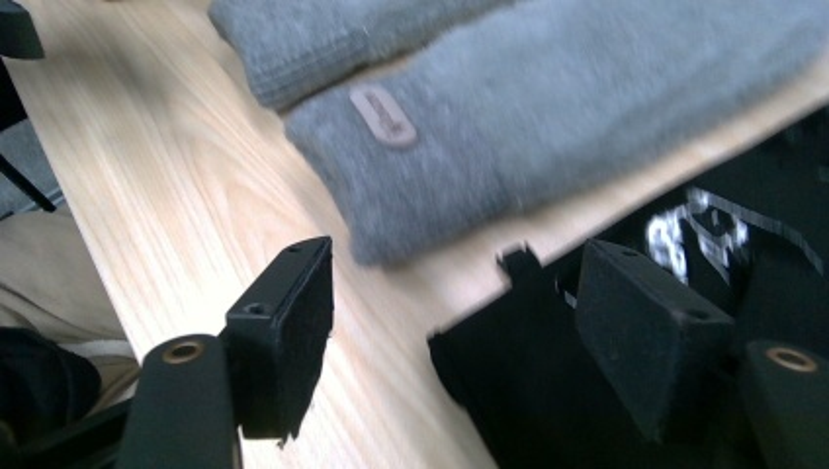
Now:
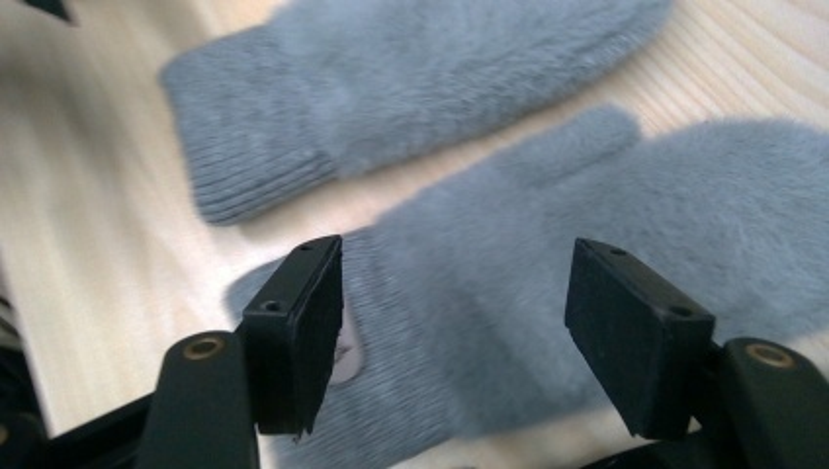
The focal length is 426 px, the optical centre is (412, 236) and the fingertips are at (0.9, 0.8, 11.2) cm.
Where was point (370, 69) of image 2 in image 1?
out of view
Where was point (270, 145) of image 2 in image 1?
[311, 26]
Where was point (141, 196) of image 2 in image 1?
[190, 114]
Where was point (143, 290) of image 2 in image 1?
[195, 178]
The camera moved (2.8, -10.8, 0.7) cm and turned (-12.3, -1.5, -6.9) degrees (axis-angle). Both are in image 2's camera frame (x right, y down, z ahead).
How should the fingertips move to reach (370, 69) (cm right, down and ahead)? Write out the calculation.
In image 1: out of view, so can't triangulate
Depth by eye ~ 18.1 cm
Right of the camera = (x - centre x) * depth / focal length = (370 - 412) * 18.1 / 426 = -1.8 cm
Down from the camera = (y - centre y) * depth / focal length = (69 - 236) * 18.1 / 426 = -7.1 cm
From the fingertips = (right, down, depth) - fingertips = (-1.8, -7.1, 18.1) - (0.9, 0.8, 11.2) = (-2.7, -7.9, 6.9) cm
Would closing now pinch that exact spot? no
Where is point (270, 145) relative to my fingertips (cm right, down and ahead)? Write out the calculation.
In image 1: (311, 26)
Lens distortion: small
With the camera's turn undone = (311, 26) rotated by (12.3, 1.5, 6.9) degrees = (344, -114)
Disparity in y = -114 - 145 = -259 px
Pixels from centre = -114 - 236 = -350 px
Depth = (focal length * move down - pixels from centre * move ahead) / disparity = (426 * (-10.8) - (-350) * 0.7) / (-259) = (-4600.8 - (-245)) / (-259) = -4355.8 / (-259) = 16.8 cm
Right of the camera = (x - centre x) * depth / focal length = (270 - 412) * 16.8 / 426 = -5.6 cm
Down from the camera = (y - centre y) * depth / focal length = (145 - 236) * 16.8 / 426 = -3.6 cm
From the fingertips = (right, down, depth) - fingertips = (-5.6, -3.6, 16.8) - (0.9, 0.8, 11.2) = (-6.5, -4.4, 5.6) cm
Would closing now pinch that exact spot? no
